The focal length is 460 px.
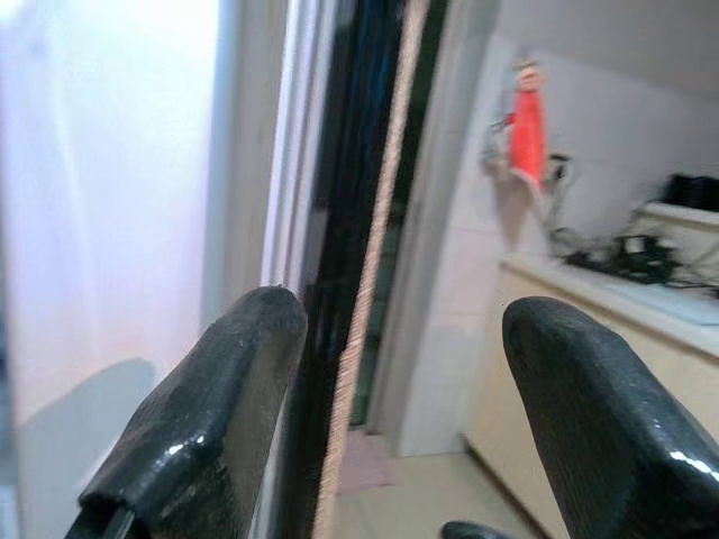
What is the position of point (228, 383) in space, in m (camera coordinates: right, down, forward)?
(-0.020, 0.017, 0.069)

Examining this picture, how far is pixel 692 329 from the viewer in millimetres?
855

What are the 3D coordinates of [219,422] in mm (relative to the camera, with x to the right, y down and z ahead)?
(-19, 20, 62)

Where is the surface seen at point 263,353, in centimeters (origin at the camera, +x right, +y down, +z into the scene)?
(-1.6, 1.3, 7.4)

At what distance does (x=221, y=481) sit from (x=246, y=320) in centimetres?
2.6

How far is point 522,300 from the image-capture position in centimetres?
9.9

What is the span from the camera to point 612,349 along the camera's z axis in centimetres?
7.2

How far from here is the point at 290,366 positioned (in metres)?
0.090

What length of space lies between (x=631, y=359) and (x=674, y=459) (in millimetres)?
18

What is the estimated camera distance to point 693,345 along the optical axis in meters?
0.856

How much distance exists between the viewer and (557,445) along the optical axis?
0.253 ft

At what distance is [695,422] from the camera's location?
0.061m

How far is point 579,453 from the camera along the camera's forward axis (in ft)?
0.230

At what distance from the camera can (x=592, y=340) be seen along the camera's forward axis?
0.075 m
